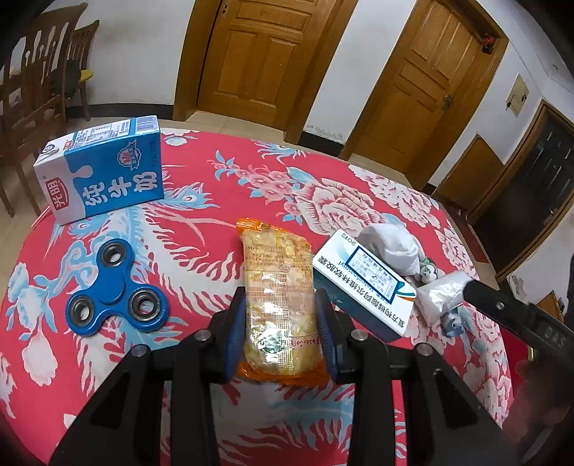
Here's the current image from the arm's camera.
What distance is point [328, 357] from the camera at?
0.078 meters
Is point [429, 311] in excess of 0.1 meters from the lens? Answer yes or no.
yes
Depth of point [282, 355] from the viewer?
0.098 meters
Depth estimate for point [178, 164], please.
0.203 meters
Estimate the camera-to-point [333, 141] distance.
1.566 meters
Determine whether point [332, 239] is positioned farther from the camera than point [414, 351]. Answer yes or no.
yes
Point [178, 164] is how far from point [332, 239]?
0.170 meters
